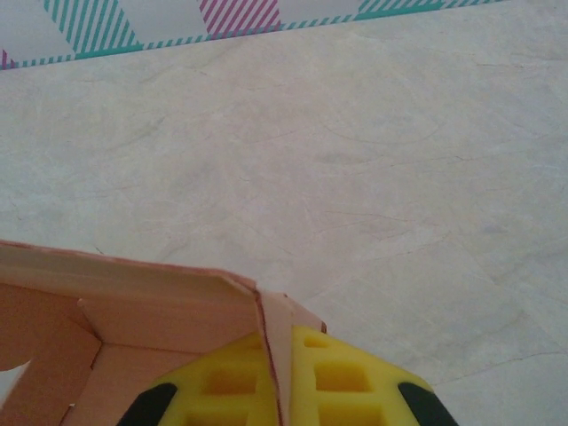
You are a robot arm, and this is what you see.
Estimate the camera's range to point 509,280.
~20.5 cm
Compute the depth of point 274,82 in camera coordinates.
~33.2 cm
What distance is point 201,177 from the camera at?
~28.4 cm
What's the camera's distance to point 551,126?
~25.7 cm
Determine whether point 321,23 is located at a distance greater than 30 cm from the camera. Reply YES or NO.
YES
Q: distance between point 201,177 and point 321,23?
~24.3 cm
